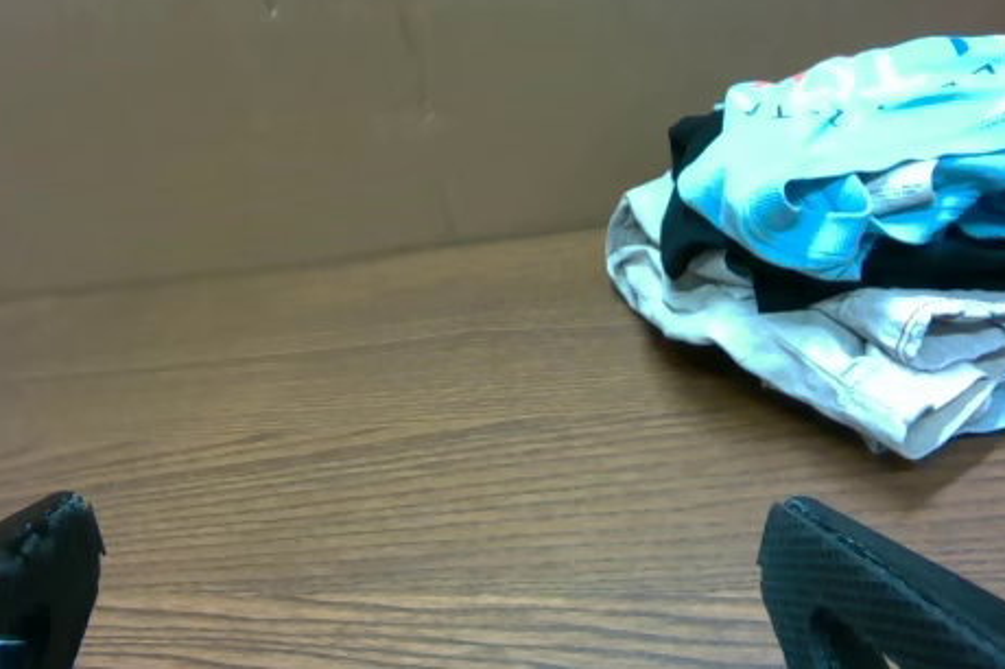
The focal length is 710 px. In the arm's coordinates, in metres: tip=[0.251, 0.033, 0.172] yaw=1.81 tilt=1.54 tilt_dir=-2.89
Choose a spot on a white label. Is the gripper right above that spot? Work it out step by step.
White label: pixel (903, 189)
Where the gripper would land: below the picture
Error right in the picture ≈ 0.193 m
Error up in the picture ≈ 0.219 m
Picture right, in the arm's axes = (cos(yaw), sin(yaw)) = (cos(1.81), sin(1.81)) = (-0.237, 0.972)
Picture up, in the arm's axes = (-sin(yaw), cos(yaw)) = (-0.972, -0.237)
Move = error right × picture right + error up × picture up = 0.193 × (-0.237, 0.972) + 0.219 × (-0.972, -0.237) = (-0.259, 0.136) m
Target = tip + move = (0.251, 0.033) + (-0.259, 0.136) = (-0.008, 0.169) m
Distance to move = √((-0.259)² + 0.136²) = 0.293 m
Lined up (within 0.02 m)? 0.293 ≥ 0.02, so no
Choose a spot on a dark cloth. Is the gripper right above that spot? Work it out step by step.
Dark cloth: pixel (955, 263)
Where the gripper would land: below the picture
Error right in the picture ≈ 0.217 m
Error up in the picture ≈ 0.216 m
Picture right, in the arm's axes = (cos(yaw), sin(yaw)) = (cos(1.81), sin(1.81)) = (-0.237, 0.972)
Picture up, in the arm's axes = (-sin(yaw), cos(yaw)) = (-0.972, -0.237)
Move = error right × picture right + error up × picture up = 0.217 × (-0.237, 0.972) + 0.216 × (-0.972, -0.237) = (-0.261, 0.160) m
Target = tip + move = (0.251, 0.033) + (-0.261, 0.160) = (-0.010, 0.193) m
Distance to move = √((-0.261)² + 0.160²) = 0.306 m
Lined up (within 0.02 m)? 0.306 ≥ 0.02, so no
